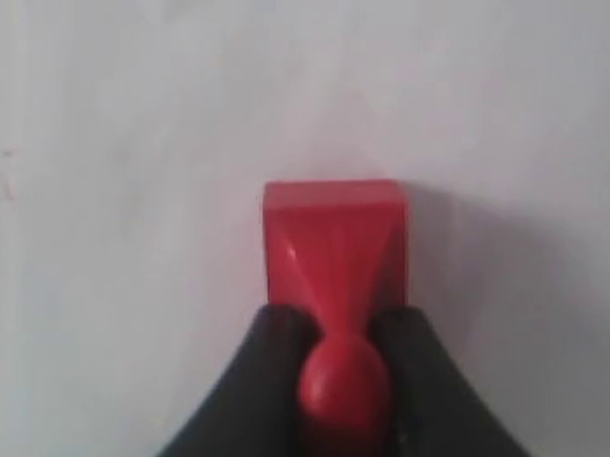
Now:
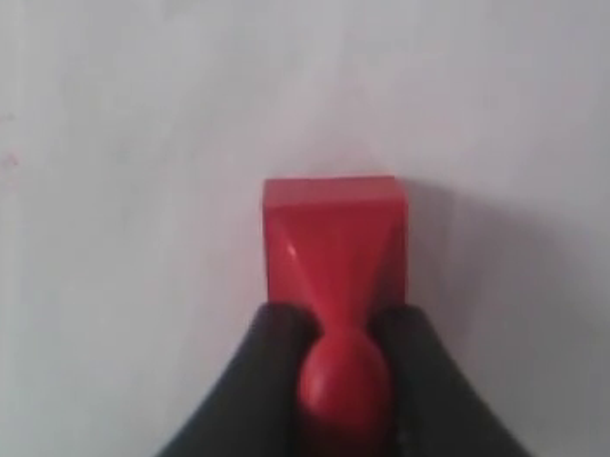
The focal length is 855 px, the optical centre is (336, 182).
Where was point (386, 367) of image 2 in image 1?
on the gripper
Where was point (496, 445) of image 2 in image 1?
on the gripper
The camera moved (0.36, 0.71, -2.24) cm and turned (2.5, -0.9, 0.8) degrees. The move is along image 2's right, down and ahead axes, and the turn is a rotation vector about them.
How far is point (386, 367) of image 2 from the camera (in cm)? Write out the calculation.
Match in image 1: it moves with the camera, so can't triangulate
Depth by eye: about 10.2 cm
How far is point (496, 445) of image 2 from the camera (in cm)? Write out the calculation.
Match in image 1: it moves with the camera, so can't triangulate
Depth by eye: about 8.3 cm
